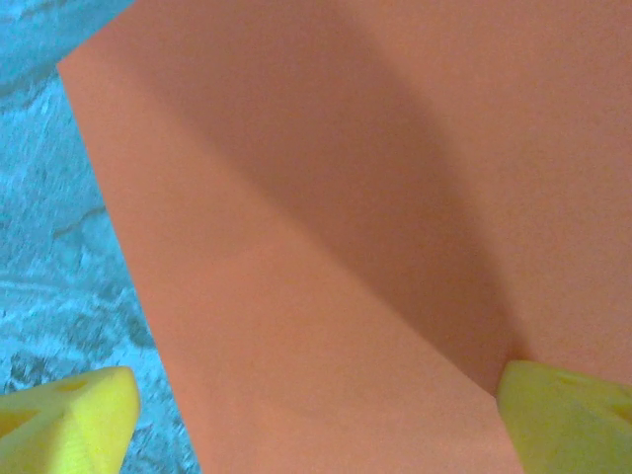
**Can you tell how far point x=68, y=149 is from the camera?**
0.136 meters.

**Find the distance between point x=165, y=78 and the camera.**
0.117 meters.

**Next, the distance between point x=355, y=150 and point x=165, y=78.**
0.065 meters.

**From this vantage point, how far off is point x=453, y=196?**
0.092 meters.

